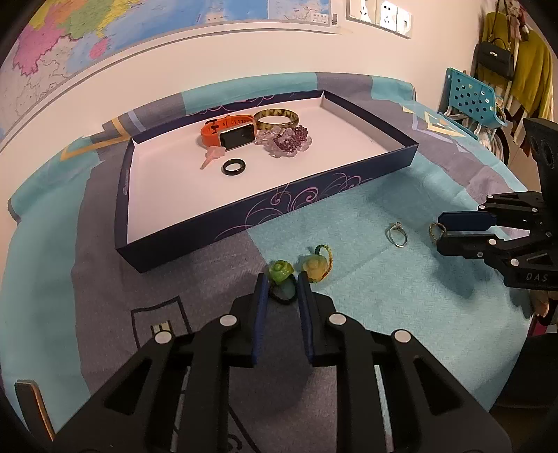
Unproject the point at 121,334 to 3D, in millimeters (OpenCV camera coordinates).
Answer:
(-106, 73, 99)

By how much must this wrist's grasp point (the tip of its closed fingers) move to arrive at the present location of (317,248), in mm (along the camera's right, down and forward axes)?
(25, -18, 14)

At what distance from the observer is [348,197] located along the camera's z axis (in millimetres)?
180

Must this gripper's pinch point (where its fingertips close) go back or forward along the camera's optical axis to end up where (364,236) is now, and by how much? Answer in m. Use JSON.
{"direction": "forward", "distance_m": 0.024}

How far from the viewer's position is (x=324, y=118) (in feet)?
0.925

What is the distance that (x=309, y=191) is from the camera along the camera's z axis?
0.523 ft

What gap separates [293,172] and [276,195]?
0.063 m

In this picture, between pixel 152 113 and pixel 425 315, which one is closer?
pixel 425 315

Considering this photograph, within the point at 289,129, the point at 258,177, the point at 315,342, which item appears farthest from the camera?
the point at 289,129

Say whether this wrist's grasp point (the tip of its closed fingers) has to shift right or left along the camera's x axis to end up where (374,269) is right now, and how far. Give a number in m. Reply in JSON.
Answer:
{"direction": "right", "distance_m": 0.065}

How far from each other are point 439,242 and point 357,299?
85mm

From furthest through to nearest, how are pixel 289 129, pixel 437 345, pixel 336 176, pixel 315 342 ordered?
pixel 289 129 > pixel 336 176 > pixel 437 345 > pixel 315 342

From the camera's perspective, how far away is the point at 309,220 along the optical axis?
6.42 inches

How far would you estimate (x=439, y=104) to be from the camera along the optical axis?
60.3cm

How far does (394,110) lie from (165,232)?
438 mm

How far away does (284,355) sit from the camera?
0.103 meters

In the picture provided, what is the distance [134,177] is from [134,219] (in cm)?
6.5

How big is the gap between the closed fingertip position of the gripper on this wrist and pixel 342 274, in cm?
4.1

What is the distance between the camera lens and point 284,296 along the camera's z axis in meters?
0.123

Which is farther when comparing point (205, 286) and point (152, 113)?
point (152, 113)

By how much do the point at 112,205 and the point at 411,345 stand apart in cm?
25.5

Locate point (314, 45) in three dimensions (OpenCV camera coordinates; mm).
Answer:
(64, -351, 305)

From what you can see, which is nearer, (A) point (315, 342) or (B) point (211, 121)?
(A) point (315, 342)

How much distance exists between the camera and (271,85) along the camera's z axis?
12.64 inches

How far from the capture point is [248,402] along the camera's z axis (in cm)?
8.4

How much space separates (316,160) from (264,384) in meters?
0.198

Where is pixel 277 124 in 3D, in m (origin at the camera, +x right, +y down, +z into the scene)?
(-0.005, -0.121, 0.240)
